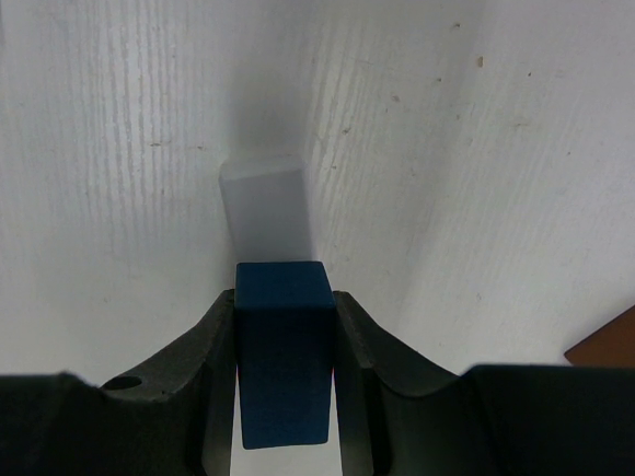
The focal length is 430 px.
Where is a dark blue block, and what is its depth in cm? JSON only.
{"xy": [284, 362], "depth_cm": 13.1}
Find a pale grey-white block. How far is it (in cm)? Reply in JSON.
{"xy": [262, 205], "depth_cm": 15.0}
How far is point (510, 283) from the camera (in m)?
0.188
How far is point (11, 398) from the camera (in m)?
0.033
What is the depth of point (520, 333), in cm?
20.1
